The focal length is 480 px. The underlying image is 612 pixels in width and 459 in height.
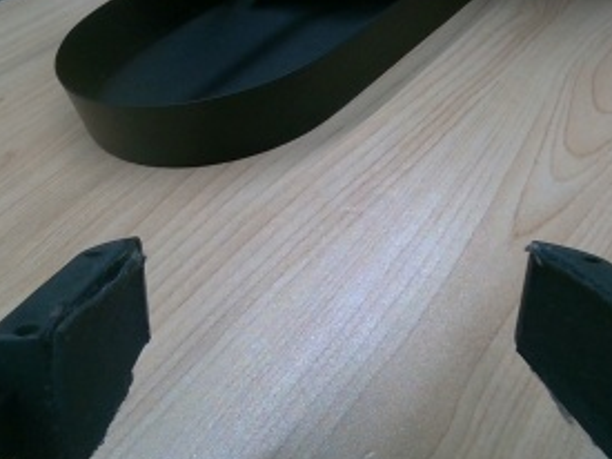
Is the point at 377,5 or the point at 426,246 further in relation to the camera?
the point at 377,5

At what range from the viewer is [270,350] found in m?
0.142

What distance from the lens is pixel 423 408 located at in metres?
0.125

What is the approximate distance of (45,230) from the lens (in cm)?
19.2

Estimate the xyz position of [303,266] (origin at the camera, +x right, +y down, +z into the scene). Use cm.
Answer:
(-0.1, 1.2, 16.2)

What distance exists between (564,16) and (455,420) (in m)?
0.217

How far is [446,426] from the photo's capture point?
4.75 inches

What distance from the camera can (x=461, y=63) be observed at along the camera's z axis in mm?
230

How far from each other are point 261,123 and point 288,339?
95 mm

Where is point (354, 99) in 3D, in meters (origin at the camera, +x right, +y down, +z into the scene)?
(0.022, -0.060, 0.224)

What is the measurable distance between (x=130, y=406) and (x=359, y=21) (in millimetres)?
227

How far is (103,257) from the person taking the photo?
84 mm

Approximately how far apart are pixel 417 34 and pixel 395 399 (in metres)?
0.186

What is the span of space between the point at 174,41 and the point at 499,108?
0.613 ft

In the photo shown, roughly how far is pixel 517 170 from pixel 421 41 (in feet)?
0.339

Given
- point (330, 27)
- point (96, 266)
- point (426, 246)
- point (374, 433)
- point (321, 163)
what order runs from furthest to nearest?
point (330, 27) > point (321, 163) > point (426, 246) > point (374, 433) > point (96, 266)

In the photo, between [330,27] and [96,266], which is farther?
[330,27]

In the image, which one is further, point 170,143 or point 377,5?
point 377,5

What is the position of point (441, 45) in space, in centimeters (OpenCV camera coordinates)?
(6.7, -9.1, 24.4)

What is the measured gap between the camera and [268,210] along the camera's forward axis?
182mm

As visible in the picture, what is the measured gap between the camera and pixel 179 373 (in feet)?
0.462

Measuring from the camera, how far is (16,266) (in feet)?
0.592

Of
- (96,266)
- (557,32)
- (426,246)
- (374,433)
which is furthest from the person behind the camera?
(557,32)
